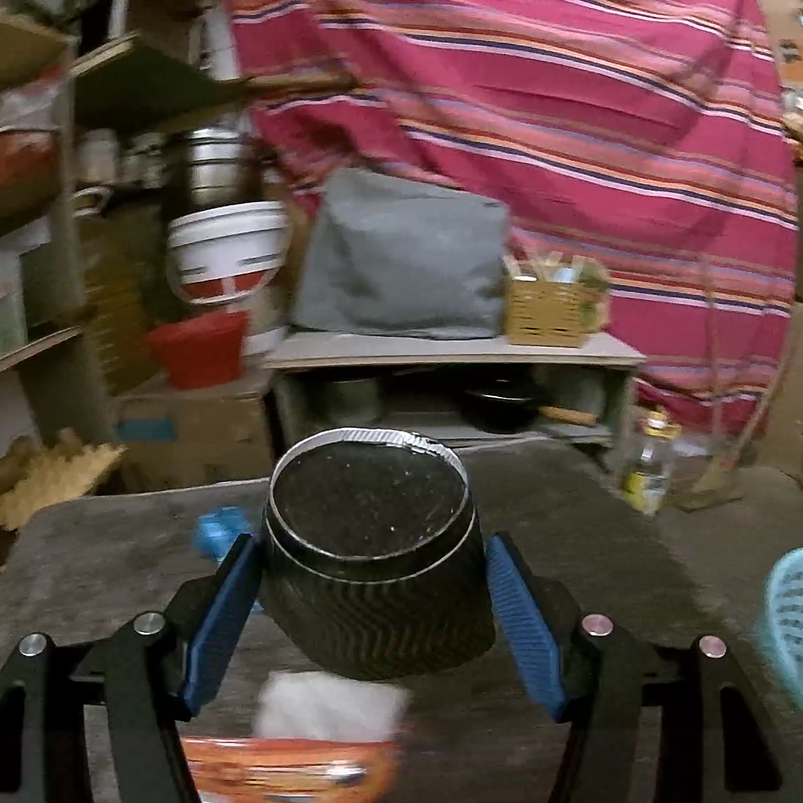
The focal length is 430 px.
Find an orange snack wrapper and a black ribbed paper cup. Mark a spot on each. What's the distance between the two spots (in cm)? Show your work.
Orange snack wrapper: at (295, 775), depth ≈ 18.4 cm
Black ribbed paper cup: at (371, 548), depth ≈ 10.1 cm
Offset in the image plane ≈ 17.3 cm
Depth offset = 18.4 − 10.1 = 8.3 cm
Total distance = √(offset in the image plane² + depth offset²) = √(17.3² + 8.3²) = 19.2 cm
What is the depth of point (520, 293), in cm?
77.2
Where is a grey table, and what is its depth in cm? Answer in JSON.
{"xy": [95, 548], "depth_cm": 39.6}
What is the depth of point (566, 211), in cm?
97.0
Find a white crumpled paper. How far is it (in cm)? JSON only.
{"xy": [329, 706], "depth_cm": 23.5}
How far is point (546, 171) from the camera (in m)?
0.93
